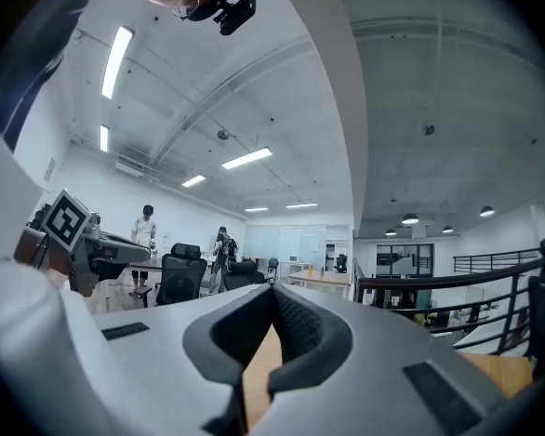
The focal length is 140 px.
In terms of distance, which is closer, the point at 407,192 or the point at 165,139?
the point at 165,139

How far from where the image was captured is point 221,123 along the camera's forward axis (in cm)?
249.9

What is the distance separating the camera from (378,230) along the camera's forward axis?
212.19 inches

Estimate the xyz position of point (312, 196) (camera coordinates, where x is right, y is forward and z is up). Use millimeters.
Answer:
(1616, 5553, 873)

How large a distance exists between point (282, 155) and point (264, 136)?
0.793m

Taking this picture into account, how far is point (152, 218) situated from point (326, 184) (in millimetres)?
6177

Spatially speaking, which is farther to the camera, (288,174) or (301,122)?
(288,174)

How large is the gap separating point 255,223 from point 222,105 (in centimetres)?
490.9

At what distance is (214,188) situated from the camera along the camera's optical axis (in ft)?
18.270

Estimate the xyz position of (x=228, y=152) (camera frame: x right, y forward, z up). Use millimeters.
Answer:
(-1190, 3460, 1734)

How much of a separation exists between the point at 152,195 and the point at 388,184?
7.920m

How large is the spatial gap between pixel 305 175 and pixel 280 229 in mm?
2558

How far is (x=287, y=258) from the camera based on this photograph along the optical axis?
5477 mm

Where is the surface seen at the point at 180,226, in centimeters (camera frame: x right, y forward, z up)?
(-337.8, 468.1, -32.2)

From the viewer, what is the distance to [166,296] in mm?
1186

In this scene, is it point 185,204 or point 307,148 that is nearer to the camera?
point 307,148

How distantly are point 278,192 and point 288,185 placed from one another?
79.2 centimetres

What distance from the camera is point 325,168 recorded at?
3820 mm

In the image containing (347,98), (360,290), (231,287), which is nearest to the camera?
(347,98)

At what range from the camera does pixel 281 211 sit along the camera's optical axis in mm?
6125

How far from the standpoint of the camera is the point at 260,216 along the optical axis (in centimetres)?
637.4

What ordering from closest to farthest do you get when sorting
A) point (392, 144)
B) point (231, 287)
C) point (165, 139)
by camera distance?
point (231, 287) < point (392, 144) < point (165, 139)

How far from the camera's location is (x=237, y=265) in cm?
146.5
